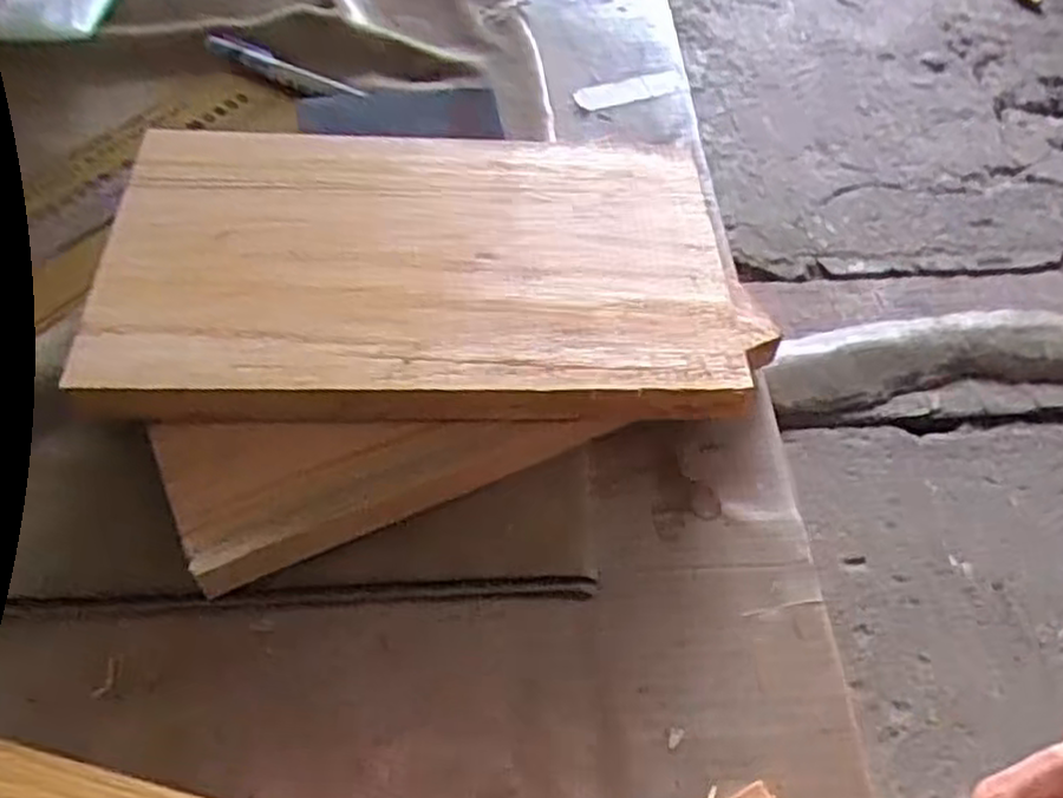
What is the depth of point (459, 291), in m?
0.344
